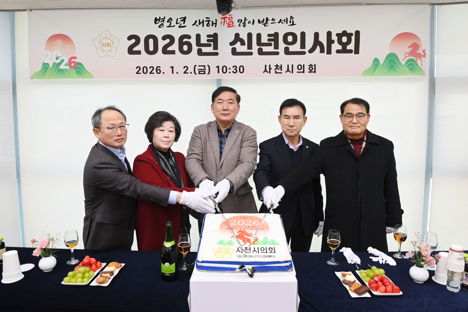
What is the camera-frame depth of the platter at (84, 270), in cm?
147.4
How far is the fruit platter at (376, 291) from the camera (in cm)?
138.3
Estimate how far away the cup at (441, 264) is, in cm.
141.2
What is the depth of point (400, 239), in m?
1.675
